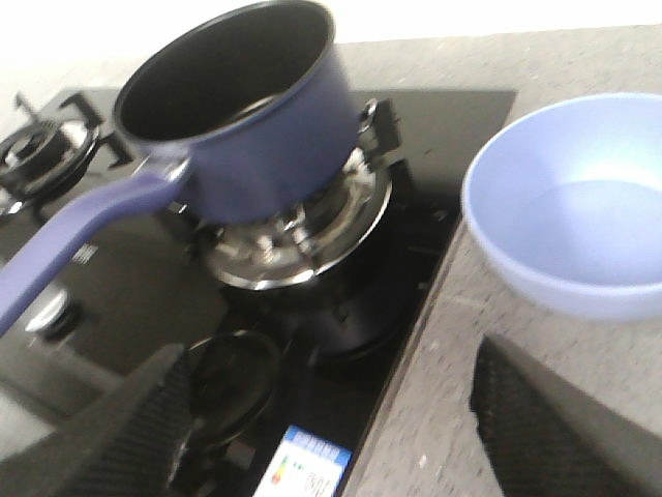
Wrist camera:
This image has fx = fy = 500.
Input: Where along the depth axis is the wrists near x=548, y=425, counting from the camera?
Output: About 8.2 cm.
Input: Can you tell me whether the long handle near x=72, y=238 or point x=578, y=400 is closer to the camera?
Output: Point x=578, y=400 is closer to the camera.
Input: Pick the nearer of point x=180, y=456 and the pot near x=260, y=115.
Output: I'd say point x=180, y=456.
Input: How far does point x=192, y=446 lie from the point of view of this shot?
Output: Somewhere near 33.2 cm.
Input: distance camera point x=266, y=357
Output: That's 35.8 cm.
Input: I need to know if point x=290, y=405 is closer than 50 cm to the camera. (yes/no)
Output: yes
